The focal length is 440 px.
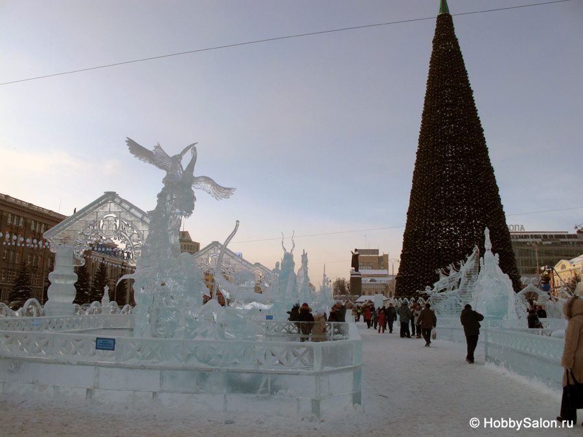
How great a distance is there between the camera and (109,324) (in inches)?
576

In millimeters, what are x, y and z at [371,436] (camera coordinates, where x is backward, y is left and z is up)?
(-5285, -957, -2612)

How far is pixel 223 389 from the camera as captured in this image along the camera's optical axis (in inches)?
244

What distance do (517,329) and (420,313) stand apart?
6352 millimetres

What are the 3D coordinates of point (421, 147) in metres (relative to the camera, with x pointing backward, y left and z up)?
(-28.88, -8.49, 4.66)

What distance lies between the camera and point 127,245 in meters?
15.4

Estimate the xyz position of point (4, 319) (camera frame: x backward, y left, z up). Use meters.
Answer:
(-9.33, 6.07, -2.13)

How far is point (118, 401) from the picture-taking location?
6.41 meters

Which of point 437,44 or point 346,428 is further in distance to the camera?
point 437,44

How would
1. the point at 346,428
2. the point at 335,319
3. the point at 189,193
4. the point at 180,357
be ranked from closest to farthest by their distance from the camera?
the point at 346,428 → the point at 180,357 → the point at 189,193 → the point at 335,319

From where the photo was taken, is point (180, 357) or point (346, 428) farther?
point (180, 357)

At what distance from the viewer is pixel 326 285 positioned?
35031 millimetres

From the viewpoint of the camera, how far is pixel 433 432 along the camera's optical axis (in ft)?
17.9

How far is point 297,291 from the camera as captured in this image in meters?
19.9

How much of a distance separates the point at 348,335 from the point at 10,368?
5.98 m

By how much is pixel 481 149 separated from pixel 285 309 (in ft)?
56.1

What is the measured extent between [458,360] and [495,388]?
140 inches

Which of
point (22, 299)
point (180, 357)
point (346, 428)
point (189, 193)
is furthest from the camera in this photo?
point (22, 299)

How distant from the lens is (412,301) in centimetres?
2625

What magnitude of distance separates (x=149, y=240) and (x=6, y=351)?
318 cm

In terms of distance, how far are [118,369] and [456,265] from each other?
2304 cm

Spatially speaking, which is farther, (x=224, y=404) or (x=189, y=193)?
(x=189, y=193)

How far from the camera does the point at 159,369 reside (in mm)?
6391
